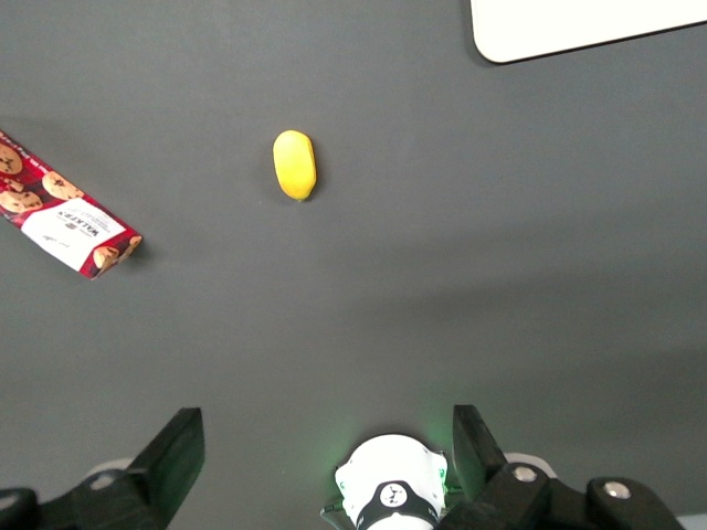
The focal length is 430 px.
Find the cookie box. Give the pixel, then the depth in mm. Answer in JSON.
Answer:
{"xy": [67, 210], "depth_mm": 533}

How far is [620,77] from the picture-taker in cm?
53.7

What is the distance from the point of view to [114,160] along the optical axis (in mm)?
560

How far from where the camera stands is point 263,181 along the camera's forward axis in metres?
0.572

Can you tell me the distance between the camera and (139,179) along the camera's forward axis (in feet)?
1.865

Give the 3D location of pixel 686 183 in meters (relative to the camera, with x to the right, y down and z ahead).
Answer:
(0.451, -0.119, 0.582)

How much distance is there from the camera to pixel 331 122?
549 mm

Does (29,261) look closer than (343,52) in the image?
No

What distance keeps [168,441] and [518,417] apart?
0.689 metres

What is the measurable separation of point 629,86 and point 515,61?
0.498ft

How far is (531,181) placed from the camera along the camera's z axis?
577 mm

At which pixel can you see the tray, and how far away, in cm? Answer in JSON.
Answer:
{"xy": [574, 21], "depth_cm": 51.5}

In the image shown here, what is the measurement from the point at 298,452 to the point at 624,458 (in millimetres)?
559

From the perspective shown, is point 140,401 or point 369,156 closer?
point 369,156

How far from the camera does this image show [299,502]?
0.753 metres

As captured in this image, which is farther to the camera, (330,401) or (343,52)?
(330,401)

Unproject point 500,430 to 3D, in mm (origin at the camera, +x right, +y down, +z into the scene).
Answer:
(240, 265, 711)

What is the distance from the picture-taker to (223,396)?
0.679m

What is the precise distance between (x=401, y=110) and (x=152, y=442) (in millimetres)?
507
